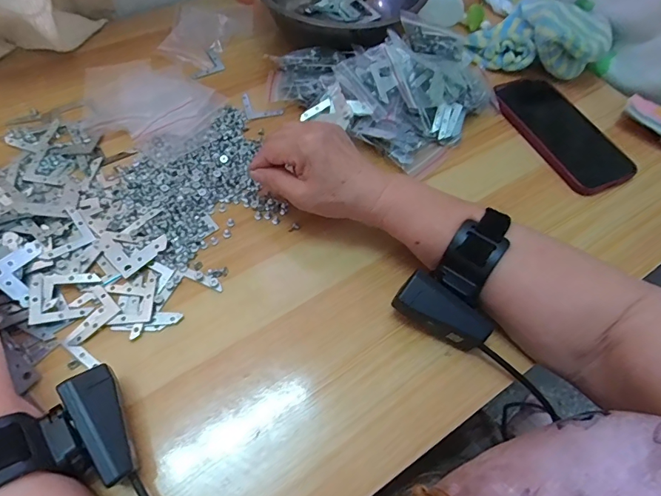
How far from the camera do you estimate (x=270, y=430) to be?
29.8 centimetres

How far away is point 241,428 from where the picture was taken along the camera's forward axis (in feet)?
0.98

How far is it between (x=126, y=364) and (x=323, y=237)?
184mm

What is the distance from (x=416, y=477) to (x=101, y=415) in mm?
241

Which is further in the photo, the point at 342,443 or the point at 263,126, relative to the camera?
the point at 263,126

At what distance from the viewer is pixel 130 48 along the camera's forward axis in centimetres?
49.4

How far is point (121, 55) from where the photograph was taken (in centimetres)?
48.3

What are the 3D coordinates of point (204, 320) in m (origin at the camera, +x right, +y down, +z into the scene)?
(-0.100, 0.057, 0.337)

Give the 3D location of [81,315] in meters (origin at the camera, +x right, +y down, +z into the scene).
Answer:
(-0.194, 0.053, 0.331)

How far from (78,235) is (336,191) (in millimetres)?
226

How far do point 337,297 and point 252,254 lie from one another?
0.08 m

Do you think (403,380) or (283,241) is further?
(283,241)

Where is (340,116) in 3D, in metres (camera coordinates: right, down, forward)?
(0.010, -0.134, 0.428)

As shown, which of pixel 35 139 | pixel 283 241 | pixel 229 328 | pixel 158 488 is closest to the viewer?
pixel 158 488

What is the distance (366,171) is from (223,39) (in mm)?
324

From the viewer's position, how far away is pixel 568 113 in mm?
489

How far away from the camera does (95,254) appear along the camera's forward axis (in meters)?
0.36

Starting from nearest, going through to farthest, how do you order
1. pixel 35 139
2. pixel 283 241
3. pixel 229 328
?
pixel 229 328 < pixel 283 241 < pixel 35 139

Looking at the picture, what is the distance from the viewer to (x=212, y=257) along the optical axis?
364 mm

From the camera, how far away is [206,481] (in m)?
0.28

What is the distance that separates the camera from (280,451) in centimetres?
29.1

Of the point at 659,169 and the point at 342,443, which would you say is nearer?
the point at 342,443
